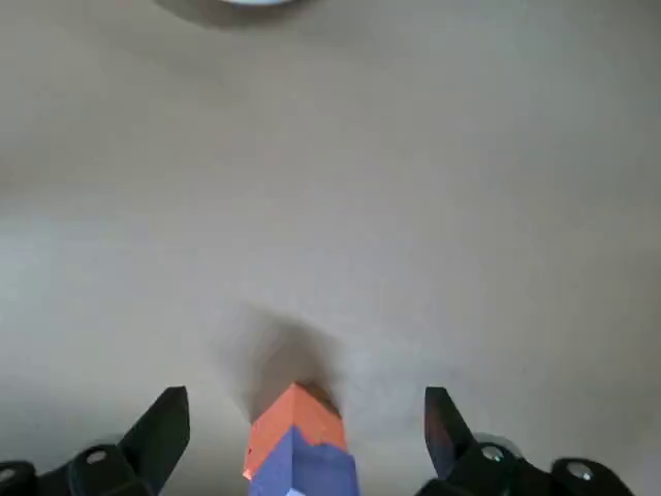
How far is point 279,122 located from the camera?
303mm

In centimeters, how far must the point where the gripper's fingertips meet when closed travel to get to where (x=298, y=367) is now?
20.7

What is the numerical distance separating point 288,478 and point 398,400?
150 mm

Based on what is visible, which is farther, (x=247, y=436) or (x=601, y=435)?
(x=601, y=435)

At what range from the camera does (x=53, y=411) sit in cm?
34.7

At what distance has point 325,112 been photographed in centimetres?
30.3

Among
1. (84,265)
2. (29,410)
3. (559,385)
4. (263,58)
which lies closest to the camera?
(263,58)

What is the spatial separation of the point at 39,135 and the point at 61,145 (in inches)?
0.61

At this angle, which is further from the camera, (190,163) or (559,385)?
(559,385)

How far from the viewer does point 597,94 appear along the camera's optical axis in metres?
0.317

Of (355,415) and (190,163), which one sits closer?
(190,163)

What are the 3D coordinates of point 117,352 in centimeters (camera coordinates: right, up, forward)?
(-18.3, -8.8, 33.8)

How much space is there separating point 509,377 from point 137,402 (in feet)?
1.121

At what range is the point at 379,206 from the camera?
0.325 metres

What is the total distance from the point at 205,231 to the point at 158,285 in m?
0.060

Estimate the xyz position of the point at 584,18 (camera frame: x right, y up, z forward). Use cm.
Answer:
(19.2, 17.6, 30.2)

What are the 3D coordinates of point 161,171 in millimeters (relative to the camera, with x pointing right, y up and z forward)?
(-130, 60, 304)

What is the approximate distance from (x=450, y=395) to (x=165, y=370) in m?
0.261

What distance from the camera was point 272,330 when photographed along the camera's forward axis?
1.131ft

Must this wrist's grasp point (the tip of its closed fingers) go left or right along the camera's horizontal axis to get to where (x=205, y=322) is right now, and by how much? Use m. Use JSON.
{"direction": "left", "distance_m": 0.099}

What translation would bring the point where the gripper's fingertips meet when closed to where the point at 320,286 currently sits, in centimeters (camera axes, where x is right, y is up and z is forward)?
(-0.1, 2.3, 18.3)

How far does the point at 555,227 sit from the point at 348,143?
193 mm

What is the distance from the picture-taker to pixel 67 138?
0.961ft

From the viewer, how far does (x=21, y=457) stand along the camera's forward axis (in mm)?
355

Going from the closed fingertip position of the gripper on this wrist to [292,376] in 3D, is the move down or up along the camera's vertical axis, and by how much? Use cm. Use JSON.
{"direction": "down", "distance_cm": 5.9}

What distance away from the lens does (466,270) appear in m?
0.346

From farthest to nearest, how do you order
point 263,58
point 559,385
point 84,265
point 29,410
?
1. point 559,385
2. point 29,410
3. point 84,265
4. point 263,58
